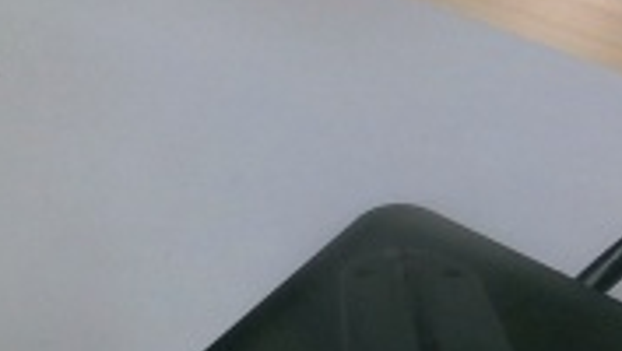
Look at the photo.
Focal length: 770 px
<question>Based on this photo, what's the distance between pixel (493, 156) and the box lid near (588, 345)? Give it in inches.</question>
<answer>About 5.4 in</answer>
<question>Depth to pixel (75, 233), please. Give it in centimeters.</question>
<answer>About 22.7 cm</answer>
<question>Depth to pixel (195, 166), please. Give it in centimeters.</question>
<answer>About 24.9 cm</answer>
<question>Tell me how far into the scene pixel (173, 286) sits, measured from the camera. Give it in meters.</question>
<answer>About 0.207 m</answer>
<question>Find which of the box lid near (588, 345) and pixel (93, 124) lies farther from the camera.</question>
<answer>Pixel (93, 124)</answer>
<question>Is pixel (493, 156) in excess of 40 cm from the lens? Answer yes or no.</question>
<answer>No</answer>
